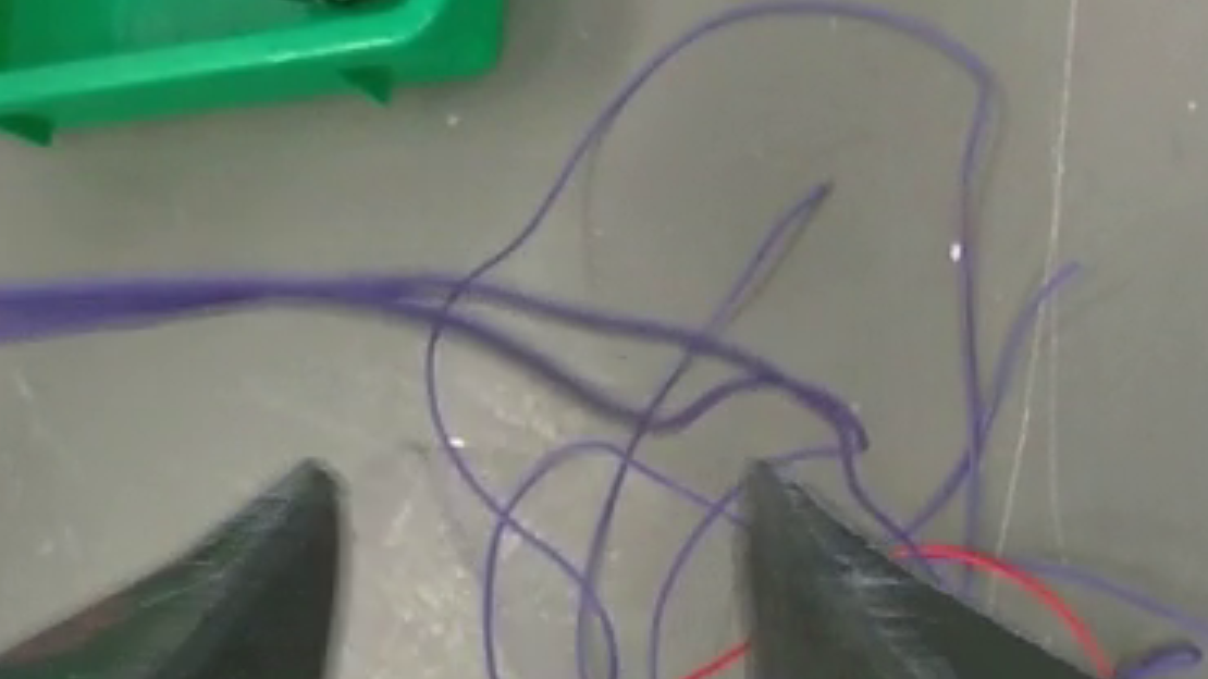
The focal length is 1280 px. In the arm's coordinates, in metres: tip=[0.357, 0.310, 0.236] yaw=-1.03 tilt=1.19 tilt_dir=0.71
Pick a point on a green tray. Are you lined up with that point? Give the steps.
Green tray: at (27, 11)
Spot straight below the gripper: (869, 602)
Error right in the image ~ -0.315 m
Error up in the image ~ 0.236 m
Image right, in the arm's axes = (cos(yaw), sin(yaw)) = (cos(-1.03), sin(-1.03)) = (0.515, -0.857)
Image up, in the arm's axes = (-sin(yaw), cos(yaw)) = (0.857, 0.515)
Move = error right * image right + error up * image up = -0.315 * (0.515, -0.857) + 0.236 * (0.857, 0.515) = (0.040, 0.391) m
Target = tip + move = (0.357, 0.310) + (0.040, 0.391) = (0.397, 0.701) m
Length of the move = sqrt(0.040**2 + 0.391**2) = 0.393 m
Lined up (within 0.02 m)? 0.393 >= 0.02, so no
